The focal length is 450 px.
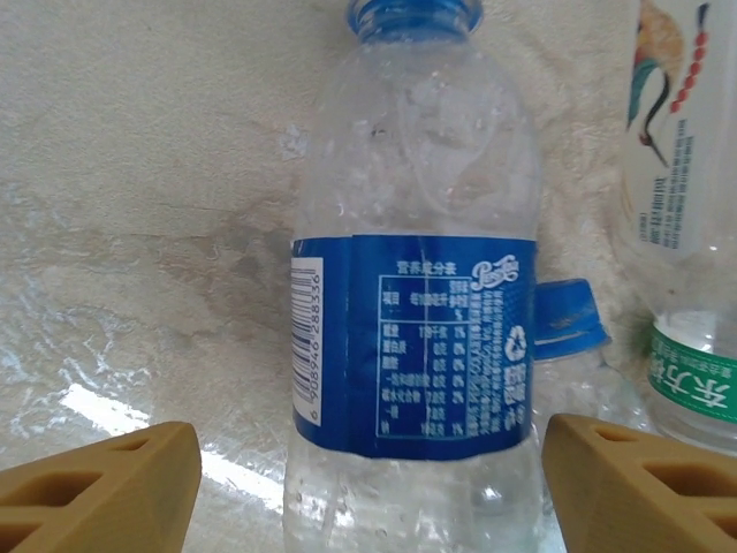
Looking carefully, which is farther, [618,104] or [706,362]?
[618,104]

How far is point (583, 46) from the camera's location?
144 mm

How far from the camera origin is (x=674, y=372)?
0.134 meters

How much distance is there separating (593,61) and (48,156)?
16.4cm

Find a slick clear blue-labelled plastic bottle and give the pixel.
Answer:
(415,346)

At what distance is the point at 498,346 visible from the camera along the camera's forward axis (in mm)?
84

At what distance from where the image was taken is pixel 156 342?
124mm

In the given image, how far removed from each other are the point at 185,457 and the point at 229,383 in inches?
1.61

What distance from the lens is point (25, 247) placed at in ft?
0.377

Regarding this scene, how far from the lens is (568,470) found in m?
0.082

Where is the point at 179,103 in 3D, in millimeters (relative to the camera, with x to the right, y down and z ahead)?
(-50, -46, 120)

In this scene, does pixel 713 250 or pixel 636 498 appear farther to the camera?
pixel 713 250

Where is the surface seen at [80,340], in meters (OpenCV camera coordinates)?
(-0.076, 0.018, 0.120)

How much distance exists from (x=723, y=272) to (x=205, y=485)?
194mm

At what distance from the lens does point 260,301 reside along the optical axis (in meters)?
0.129

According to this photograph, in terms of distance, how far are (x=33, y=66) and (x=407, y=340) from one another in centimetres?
11.5

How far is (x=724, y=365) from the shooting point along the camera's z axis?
0.398 ft
